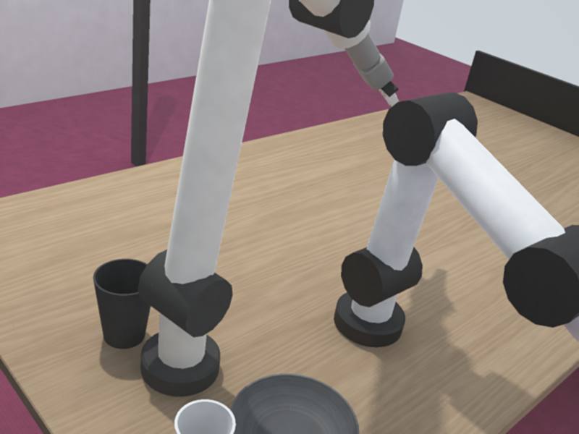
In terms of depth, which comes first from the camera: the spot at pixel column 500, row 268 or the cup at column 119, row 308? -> the cup at column 119, row 308
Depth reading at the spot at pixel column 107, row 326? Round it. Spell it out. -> ninety-four centimetres
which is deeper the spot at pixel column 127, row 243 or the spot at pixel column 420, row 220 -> the spot at pixel column 127, row 243
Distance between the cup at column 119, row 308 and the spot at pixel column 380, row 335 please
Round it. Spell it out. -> forty-two centimetres
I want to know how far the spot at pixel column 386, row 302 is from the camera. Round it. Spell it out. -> one hundred three centimetres
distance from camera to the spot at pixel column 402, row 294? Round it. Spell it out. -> one hundred nineteen centimetres
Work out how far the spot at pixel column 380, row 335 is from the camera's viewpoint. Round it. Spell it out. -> one hundred three centimetres
